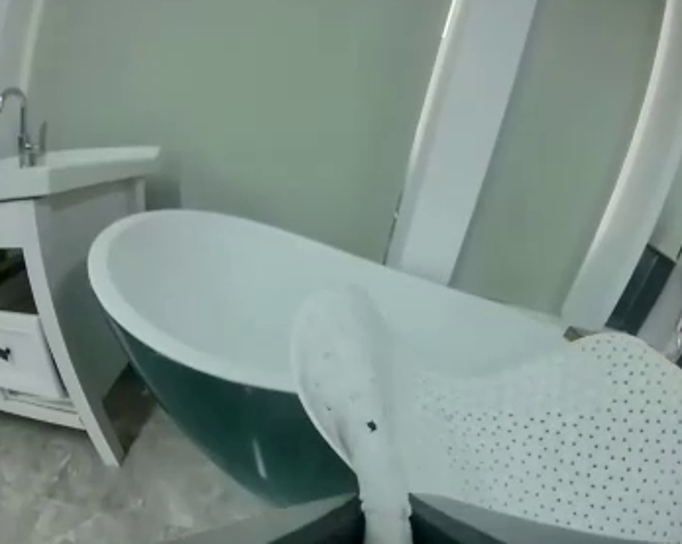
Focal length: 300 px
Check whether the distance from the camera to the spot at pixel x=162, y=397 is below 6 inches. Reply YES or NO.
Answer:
NO.
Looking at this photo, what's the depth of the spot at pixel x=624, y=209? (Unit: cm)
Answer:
~106.9 centimeters.
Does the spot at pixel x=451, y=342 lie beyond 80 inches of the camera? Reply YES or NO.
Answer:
NO.
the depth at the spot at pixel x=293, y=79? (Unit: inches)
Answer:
~38.5 inches.
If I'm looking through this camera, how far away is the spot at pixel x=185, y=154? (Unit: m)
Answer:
~1.031 meters.
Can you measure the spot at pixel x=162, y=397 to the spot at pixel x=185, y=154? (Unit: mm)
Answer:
~931 millimeters.
